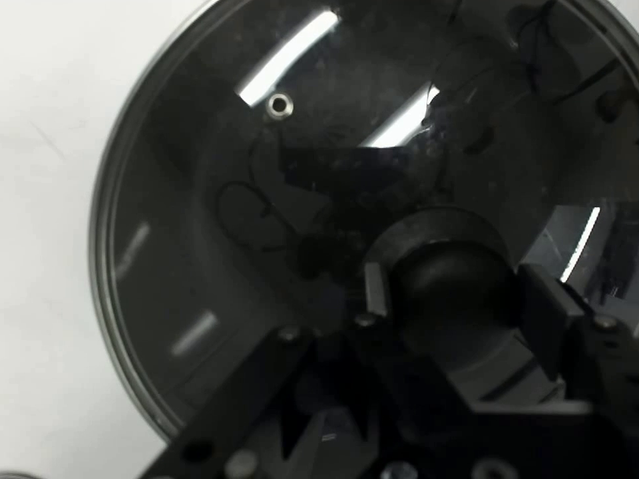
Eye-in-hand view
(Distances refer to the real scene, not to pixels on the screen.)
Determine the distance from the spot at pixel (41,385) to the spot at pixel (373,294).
about 0.268 meters
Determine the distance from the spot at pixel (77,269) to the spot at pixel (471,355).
about 0.242 meters
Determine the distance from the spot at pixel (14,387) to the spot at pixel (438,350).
about 0.282 meters
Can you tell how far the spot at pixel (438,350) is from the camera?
about 0.158 meters
